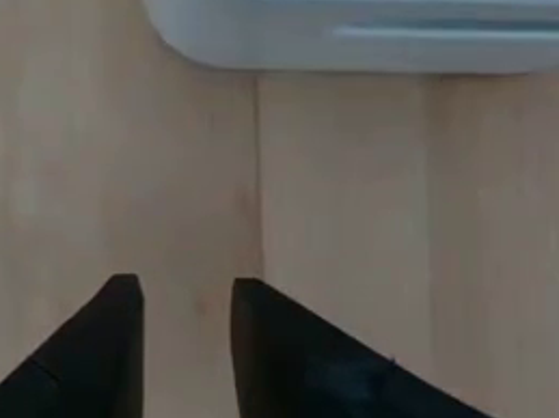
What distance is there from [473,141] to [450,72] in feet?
0.066

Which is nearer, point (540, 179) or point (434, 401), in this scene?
point (434, 401)

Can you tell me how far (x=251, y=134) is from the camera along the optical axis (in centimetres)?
19.3

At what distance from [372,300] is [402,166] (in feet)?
0.124

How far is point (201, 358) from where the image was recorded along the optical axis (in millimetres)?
188

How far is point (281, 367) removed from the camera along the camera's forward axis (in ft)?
0.279

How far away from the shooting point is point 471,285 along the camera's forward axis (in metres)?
0.206

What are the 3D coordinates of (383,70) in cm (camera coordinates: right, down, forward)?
(2.6, -3.7, 19.3)

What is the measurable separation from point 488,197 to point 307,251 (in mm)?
53

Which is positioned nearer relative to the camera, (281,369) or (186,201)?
(281,369)

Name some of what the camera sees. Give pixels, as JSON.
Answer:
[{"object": "basket", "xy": [367, 18]}]

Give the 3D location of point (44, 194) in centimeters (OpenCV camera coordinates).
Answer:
(-6.3, -0.4, 18.0)

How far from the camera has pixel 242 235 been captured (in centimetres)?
19.2

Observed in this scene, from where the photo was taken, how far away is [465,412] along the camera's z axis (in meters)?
0.072

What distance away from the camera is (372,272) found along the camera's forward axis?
0.200 m

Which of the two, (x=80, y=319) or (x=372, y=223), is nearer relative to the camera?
(x=80, y=319)

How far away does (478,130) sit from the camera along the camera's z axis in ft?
0.682

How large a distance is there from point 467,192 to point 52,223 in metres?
0.114
